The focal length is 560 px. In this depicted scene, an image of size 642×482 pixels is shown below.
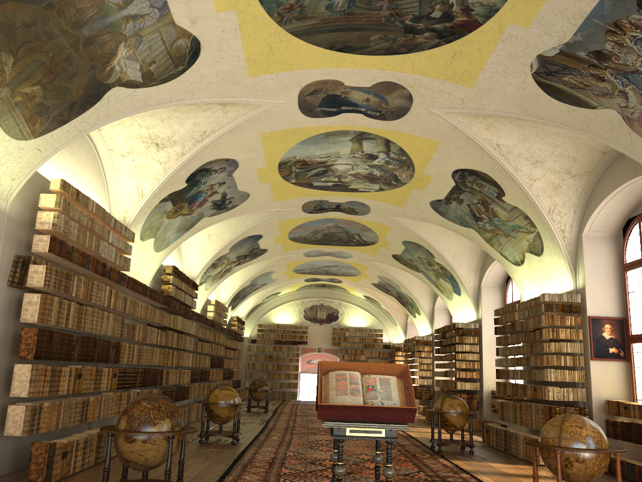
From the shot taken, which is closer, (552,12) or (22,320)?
(552,12)

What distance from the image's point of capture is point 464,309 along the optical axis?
22.3 m

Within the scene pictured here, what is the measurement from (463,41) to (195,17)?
172 inches

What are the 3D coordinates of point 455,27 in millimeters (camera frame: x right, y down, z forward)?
(2186, -3641, 9036)

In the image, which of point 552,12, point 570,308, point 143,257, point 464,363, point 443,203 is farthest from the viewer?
point 464,363

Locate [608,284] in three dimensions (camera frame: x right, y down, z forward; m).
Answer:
(6.72, 0.76, 12.99)

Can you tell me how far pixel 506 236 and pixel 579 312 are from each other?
333 cm

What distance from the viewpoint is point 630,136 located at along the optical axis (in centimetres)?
932

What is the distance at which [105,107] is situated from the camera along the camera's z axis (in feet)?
30.4

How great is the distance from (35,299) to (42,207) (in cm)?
152

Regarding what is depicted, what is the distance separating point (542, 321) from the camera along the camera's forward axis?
43.0 feet

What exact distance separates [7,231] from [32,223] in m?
0.82

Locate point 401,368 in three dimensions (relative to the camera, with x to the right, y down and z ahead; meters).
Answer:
(1.10, 1.59, 7.62)

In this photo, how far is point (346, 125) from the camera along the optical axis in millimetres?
13061

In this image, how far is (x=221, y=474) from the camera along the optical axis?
972 cm

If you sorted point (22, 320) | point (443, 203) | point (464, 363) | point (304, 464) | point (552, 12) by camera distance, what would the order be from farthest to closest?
point (464, 363)
point (443, 203)
point (304, 464)
point (22, 320)
point (552, 12)

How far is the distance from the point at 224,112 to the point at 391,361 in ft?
94.6

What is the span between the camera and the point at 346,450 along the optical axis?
1326 centimetres

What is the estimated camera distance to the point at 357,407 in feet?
22.9

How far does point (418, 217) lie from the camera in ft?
60.8

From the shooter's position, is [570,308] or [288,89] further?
[570,308]

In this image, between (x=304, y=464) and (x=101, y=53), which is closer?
(x=101, y=53)

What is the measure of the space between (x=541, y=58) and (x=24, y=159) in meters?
8.35
